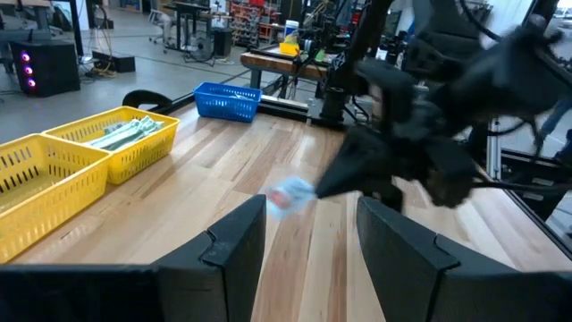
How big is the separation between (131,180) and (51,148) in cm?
9.9

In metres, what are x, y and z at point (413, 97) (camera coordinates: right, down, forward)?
(0.111, -0.059, 0.255)

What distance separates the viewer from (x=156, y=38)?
15.163 feet

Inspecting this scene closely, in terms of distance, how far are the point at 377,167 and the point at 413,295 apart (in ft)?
0.724

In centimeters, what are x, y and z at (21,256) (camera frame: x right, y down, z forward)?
(-25.0, 8.7, 26.9)

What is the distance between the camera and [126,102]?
23.79 inches

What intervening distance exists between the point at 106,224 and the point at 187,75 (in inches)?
163.59

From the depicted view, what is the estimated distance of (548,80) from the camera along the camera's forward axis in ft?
0.756

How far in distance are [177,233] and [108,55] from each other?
3.999m

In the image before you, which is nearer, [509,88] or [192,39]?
[509,88]

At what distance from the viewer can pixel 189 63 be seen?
426.9 cm

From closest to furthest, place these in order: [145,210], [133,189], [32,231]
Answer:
[32,231]
[145,210]
[133,189]

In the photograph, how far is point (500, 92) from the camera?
0.236 metres

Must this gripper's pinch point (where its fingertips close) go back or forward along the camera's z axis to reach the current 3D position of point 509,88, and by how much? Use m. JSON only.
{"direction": "forward", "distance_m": 0.120}

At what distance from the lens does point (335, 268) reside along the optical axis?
318 mm

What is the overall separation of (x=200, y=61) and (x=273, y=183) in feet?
13.683

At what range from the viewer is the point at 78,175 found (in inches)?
12.05

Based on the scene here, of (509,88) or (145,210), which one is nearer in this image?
(509,88)

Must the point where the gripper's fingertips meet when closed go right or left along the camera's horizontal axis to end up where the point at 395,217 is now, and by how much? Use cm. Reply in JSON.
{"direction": "right", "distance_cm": 2.2}

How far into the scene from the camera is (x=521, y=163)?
691mm

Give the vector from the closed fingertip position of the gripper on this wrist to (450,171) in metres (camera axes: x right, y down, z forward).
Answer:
(0.133, -0.012, 0.144)

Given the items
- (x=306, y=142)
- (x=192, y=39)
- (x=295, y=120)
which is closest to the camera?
(x=306, y=142)

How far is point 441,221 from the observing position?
0.435m

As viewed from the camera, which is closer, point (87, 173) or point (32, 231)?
point (32, 231)

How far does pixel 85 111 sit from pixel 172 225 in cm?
274.2

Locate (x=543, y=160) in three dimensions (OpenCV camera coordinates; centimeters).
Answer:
(62.0, -0.8, 69.2)

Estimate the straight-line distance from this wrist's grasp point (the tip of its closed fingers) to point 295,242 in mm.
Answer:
247
